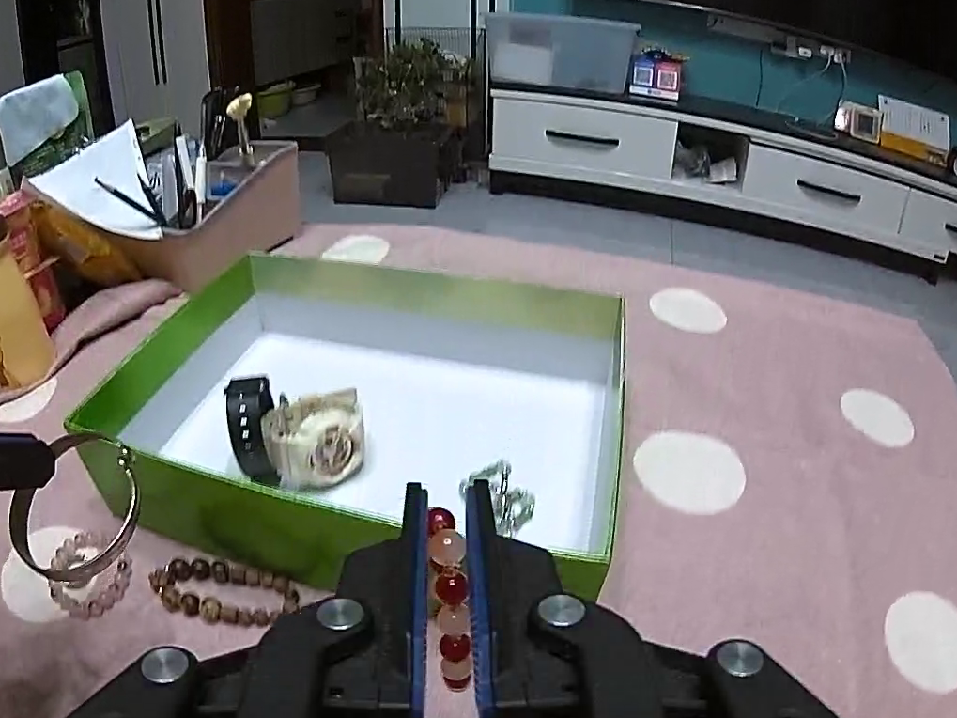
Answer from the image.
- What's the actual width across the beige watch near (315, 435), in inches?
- 2.2 inches
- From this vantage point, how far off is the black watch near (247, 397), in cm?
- 29.1 centimetres
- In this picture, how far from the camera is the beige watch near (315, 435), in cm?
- 30.5 centimetres
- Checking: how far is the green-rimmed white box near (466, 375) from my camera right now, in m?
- 0.412 metres
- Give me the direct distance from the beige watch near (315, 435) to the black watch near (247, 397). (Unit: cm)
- 4.2 centimetres
